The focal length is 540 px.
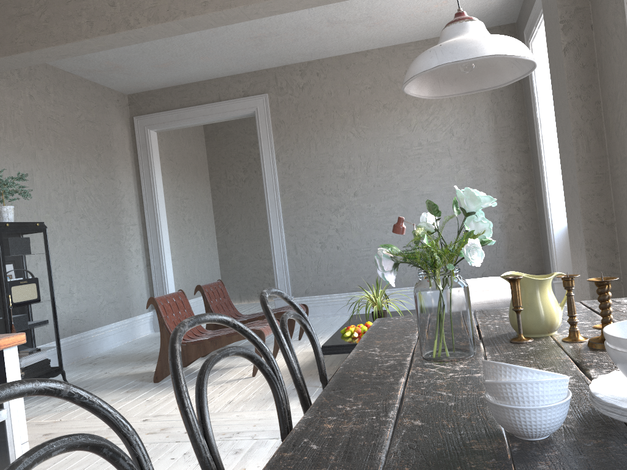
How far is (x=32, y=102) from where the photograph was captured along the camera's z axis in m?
5.73

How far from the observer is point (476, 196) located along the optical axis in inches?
50.7

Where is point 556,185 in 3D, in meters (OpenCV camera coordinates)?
(2.26, -0.51, 5.57)

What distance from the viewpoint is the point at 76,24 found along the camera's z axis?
421 cm

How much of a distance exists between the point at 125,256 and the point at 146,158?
1400mm

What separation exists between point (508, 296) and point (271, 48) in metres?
4.12

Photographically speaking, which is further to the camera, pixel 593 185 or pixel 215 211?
pixel 215 211

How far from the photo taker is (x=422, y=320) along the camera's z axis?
128cm

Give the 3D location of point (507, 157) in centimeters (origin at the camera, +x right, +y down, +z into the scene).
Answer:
(204, -93, 649)

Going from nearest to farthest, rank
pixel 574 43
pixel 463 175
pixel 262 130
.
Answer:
pixel 574 43 → pixel 463 175 → pixel 262 130

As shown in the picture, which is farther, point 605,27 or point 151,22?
point 151,22

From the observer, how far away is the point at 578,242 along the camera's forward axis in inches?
144

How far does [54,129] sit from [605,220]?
220 inches

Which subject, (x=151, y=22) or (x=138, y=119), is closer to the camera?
(x=151, y=22)

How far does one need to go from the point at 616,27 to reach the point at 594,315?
2146 millimetres

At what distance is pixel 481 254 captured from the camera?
1.23m

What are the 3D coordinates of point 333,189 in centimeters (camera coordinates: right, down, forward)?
(-5, -58, 694)

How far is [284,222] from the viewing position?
7.08 metres

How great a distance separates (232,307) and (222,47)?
9.60 ft

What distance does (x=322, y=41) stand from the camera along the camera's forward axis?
6331 millimetres

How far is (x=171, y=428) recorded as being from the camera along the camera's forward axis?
328 cm

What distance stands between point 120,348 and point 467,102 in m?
5.08

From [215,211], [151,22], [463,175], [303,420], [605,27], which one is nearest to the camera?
[303,420]
